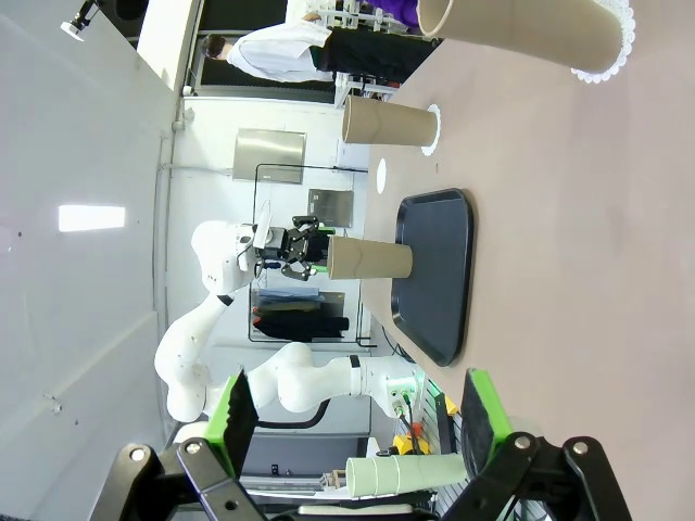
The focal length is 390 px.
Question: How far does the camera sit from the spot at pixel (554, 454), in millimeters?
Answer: 89

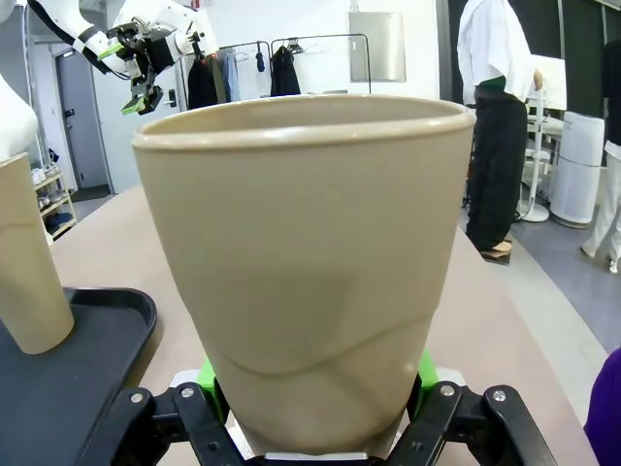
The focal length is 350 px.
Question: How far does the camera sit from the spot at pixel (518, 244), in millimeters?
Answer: 2044

